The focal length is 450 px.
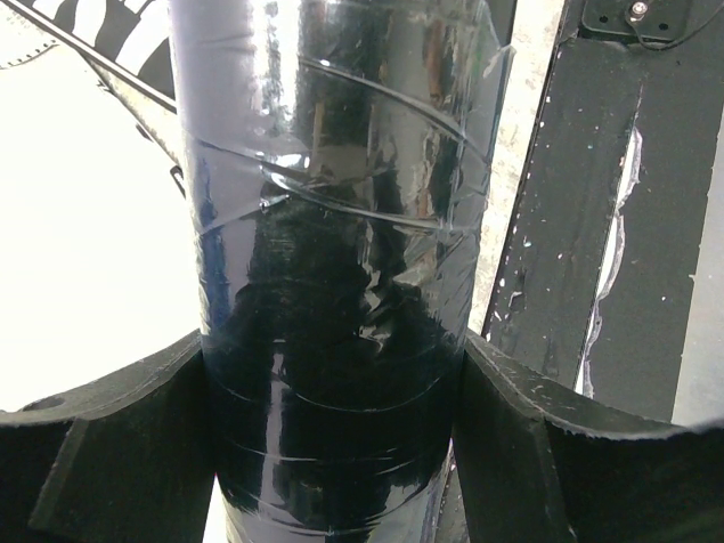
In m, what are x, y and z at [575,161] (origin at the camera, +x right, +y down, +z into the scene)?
(0.150, -0.077, 0.312)

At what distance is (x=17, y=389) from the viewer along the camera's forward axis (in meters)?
0.349

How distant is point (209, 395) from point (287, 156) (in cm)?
6.6

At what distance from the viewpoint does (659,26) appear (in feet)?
1.049

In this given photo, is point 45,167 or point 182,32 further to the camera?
point 45,167

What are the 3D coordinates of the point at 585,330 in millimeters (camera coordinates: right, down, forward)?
(144, 38, 286)

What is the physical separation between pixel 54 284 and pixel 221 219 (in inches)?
14.39

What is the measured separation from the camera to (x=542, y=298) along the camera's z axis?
29.6 centimetres

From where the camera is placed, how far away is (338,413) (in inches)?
3.50

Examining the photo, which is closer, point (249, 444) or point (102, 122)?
point (249, 444)

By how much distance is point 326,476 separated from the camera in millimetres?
94

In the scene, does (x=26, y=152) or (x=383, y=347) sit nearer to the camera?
(x=383, y=347)

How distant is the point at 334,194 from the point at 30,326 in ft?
1.296

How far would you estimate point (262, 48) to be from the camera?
0.223 feet

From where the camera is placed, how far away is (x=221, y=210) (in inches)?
3.15

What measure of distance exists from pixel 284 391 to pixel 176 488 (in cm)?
3.5

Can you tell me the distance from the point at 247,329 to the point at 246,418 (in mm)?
21

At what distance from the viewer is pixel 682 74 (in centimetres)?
31.1

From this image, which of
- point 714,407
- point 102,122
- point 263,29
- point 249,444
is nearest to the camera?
point 263,29

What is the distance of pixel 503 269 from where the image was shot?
12.04 inches

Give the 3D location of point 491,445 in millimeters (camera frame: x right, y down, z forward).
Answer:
(27, 37, 94)

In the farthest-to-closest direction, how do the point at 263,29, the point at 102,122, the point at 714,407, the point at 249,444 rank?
the point at 102,122 → the point at 714,407 → the point at 249,444 → the point at 263,29
